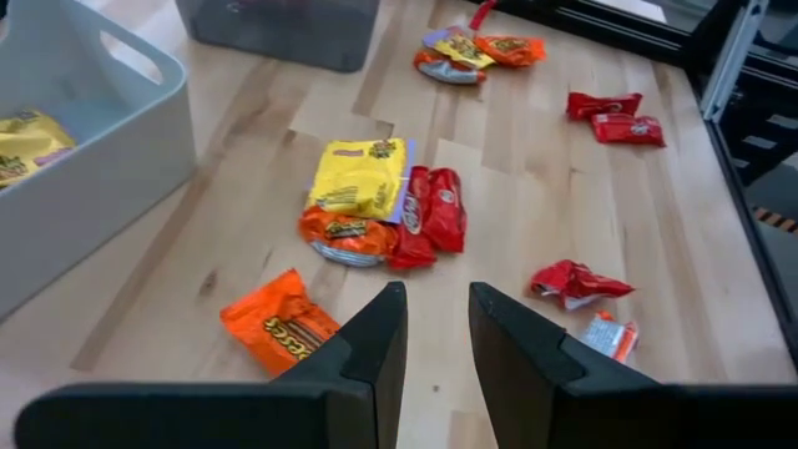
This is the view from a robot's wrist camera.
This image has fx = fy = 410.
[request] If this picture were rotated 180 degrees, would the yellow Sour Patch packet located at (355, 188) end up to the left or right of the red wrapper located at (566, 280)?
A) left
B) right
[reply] B
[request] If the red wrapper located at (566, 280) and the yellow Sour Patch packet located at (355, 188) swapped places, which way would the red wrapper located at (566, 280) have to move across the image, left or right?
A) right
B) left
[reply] B
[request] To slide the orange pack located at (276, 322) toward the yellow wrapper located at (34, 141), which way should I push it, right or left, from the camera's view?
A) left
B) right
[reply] A
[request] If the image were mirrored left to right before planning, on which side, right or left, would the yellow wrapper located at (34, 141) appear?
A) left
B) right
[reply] B
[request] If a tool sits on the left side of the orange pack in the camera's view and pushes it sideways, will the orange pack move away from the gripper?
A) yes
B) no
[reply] B
